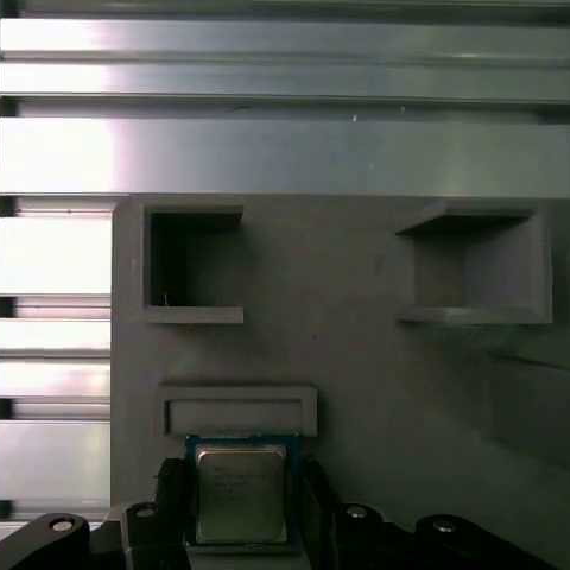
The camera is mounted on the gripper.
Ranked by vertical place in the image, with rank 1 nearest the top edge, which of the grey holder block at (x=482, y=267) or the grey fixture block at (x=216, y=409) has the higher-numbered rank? the grey fixture block
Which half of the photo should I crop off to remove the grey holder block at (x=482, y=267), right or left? right
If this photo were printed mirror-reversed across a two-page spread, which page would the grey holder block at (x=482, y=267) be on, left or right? left
